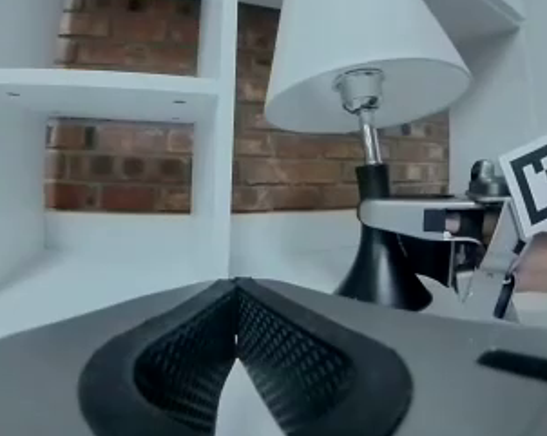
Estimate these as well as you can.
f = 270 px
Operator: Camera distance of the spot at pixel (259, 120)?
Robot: Roughly 54.9 cm.
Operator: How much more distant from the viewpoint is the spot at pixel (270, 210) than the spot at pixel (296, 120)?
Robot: by 28.5 cm
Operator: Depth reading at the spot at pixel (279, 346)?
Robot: That's 9.2 cm.
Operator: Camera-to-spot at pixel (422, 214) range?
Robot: I'd estimate 22.4 cm.
